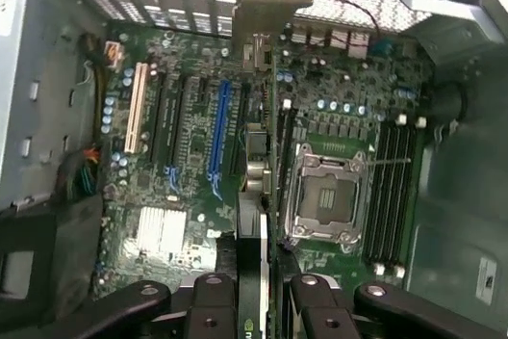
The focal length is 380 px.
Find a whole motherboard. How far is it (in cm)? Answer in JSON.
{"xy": [185, 112], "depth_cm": 37.2}
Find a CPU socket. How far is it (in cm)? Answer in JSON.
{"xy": [328, 189], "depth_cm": 37.5}
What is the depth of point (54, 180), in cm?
29.9
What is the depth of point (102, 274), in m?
0.37
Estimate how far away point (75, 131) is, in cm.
32.9
